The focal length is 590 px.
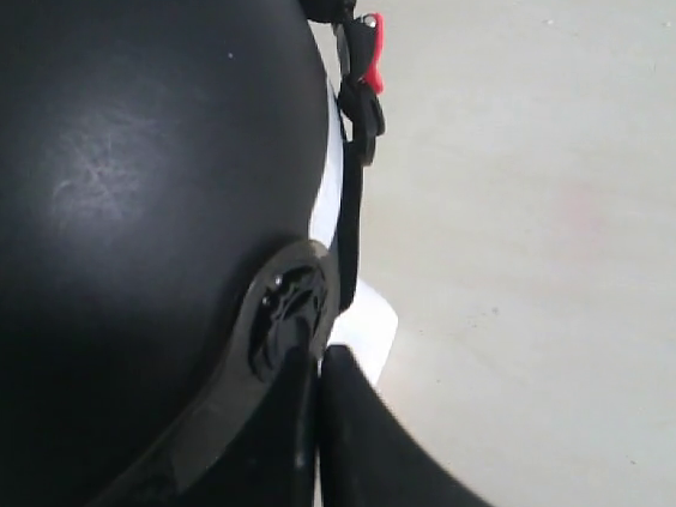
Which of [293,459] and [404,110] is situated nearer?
[293,459]

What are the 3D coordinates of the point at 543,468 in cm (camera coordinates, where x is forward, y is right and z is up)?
(40.2, 13.5, -14.0)

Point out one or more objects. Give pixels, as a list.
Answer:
- helmet [94,173]

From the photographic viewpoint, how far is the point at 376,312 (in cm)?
40.2

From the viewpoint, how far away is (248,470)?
2.95 inches

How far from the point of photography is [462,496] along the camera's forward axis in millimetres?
69

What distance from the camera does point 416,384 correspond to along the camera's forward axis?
0.441 meters

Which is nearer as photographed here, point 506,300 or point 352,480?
point 352,480

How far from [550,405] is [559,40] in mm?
307

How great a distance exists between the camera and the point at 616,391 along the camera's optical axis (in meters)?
0.407

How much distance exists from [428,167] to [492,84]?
0.094m

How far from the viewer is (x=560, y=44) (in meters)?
0.510

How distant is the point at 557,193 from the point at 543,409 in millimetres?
164

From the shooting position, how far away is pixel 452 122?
51.1cm

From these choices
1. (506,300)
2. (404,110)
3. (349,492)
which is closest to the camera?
(349,492)

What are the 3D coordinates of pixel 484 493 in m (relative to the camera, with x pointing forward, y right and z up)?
(0.406, 0.097, -0.159)

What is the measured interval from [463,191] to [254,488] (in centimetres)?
43.7

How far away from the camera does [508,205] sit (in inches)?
18.56
